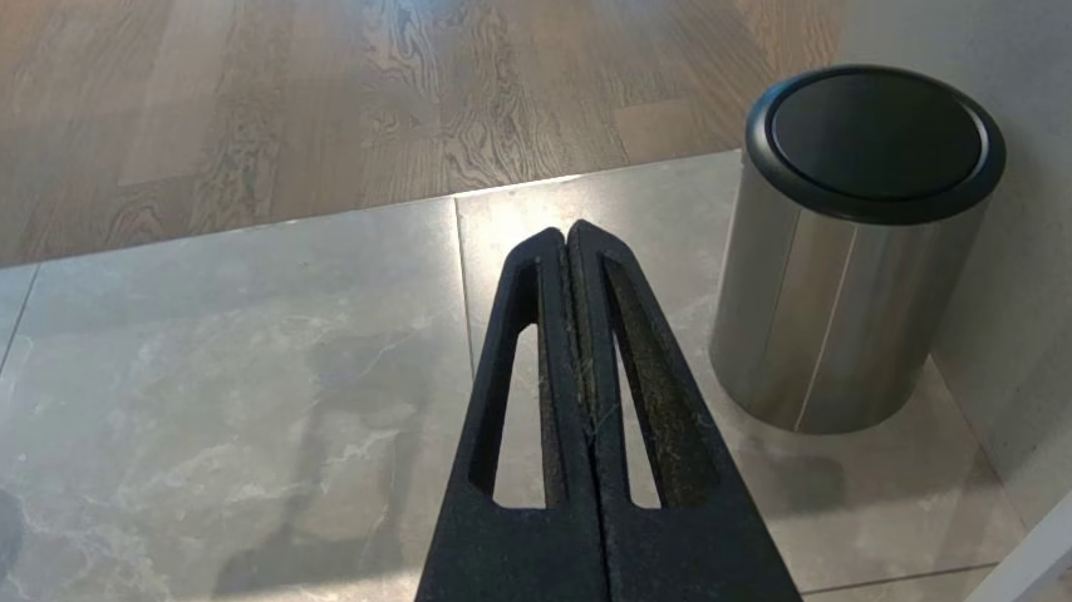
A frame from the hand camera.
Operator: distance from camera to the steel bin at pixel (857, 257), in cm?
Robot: 63.0
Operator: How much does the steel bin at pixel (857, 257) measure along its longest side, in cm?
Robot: 35.2
